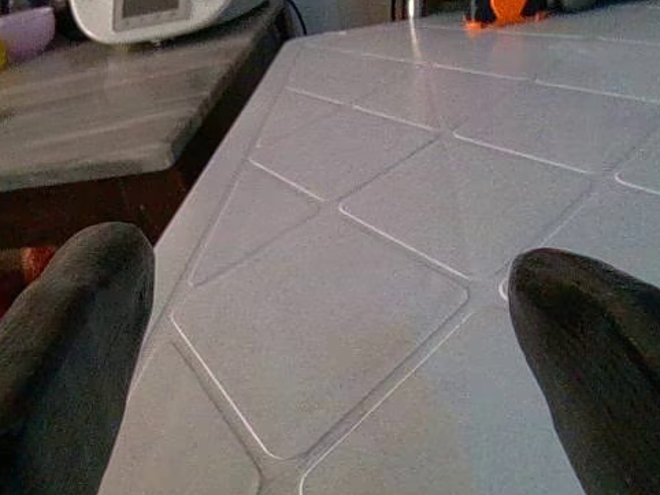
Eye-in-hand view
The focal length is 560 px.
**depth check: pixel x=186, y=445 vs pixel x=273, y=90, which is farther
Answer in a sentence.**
Pixel x=273, y=90 is the farther one.

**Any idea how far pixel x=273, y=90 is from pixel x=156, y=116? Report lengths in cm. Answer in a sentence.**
They're about 10.7 cm apart.

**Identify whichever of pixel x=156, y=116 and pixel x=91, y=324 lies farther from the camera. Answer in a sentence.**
Pixel x=156, y=116 is farther.

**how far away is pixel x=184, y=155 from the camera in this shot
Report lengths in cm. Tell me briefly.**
43.4 cm.

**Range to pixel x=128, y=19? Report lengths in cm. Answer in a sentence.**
I'd say 71.3 cm.

